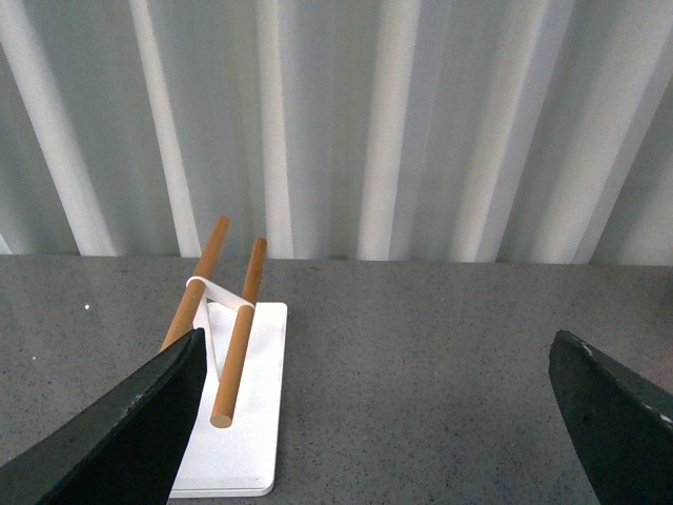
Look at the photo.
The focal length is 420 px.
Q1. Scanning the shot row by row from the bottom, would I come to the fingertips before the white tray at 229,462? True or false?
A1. False

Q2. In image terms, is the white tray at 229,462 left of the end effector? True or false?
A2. True

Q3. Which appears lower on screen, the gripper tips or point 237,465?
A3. Point 237,465

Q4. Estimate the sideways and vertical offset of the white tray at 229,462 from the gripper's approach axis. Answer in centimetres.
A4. Left 10 cm, down 27 cm

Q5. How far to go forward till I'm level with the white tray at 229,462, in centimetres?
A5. ~15 cm

